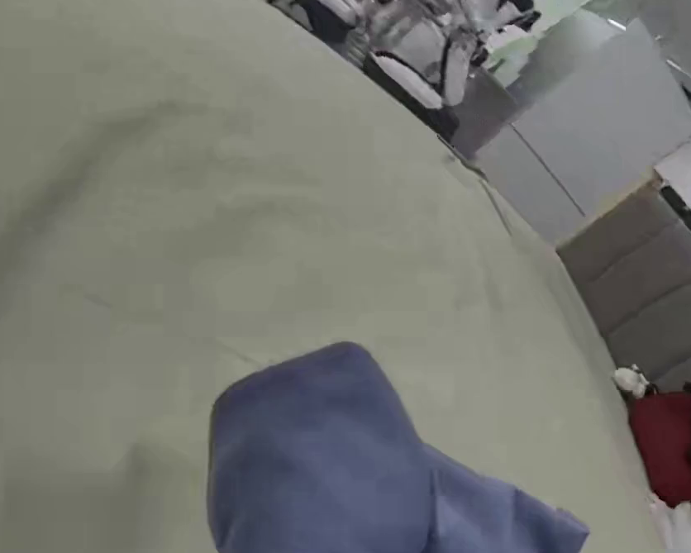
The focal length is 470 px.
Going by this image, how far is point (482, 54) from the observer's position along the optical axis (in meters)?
2.808

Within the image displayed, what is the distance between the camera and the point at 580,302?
1.091 metres

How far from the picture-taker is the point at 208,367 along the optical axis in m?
0.192

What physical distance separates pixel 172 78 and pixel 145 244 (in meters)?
0.198

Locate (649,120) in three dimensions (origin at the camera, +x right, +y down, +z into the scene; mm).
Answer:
(2131, -1235, 2878)

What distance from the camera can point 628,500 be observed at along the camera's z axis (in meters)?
0.540

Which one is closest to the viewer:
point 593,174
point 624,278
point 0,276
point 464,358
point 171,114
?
point 0,276

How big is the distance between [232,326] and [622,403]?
918mm

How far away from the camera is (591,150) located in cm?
308.1

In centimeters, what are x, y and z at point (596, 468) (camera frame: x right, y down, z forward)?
(31.5, 21.9, 49.4)

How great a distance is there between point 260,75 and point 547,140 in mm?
3085

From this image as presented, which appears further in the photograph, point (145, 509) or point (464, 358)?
point (464, 358)

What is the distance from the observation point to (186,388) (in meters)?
0.177

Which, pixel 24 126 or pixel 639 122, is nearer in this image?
pixel 24 126

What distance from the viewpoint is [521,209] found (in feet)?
11.240

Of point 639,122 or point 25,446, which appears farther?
point 639,122

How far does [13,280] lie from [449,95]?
3.163 meters

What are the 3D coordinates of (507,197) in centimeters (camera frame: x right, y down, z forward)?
(117.8, -62.1, 337.1)

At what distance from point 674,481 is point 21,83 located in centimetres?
101.9

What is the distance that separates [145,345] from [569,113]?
3406 mm

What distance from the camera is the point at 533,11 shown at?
2486mm

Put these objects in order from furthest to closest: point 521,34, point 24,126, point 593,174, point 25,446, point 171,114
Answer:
point 593,174
point 521,34
point 171,114
point 24,126
point 25,446

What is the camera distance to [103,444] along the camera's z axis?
13.7cm
